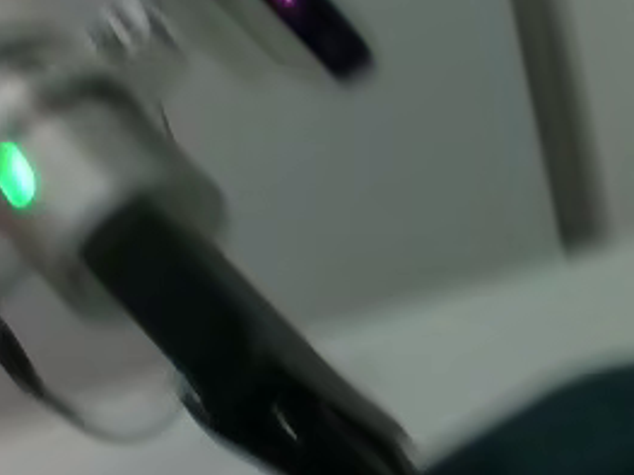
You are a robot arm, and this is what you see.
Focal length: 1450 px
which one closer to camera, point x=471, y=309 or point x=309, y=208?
In the depth comparison of point x=471, y=309 and point x=309, y=208, the closer one is point x=471, y=309.
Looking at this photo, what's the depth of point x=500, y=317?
The image puts point x=500, y=317 at a depth of 730 millimeters.
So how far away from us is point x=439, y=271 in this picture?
The image puts point x=439, y=271 at a depth of 1611 millimeters.
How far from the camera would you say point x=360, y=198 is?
Relative to the camera, point x=360, y=198 sits at a depth of 1554 millimeters.
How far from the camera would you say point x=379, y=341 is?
In camera coordinates, point x=379, y=341 has a depth of 732 millimeters.
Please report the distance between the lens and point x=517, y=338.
Point x=517, y=338 sits 710 millimeters from the camera.
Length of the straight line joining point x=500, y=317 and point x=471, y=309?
The real-world distance between point x=500, y=317 and point x=471, y=309 is approximately 18 millimeters.
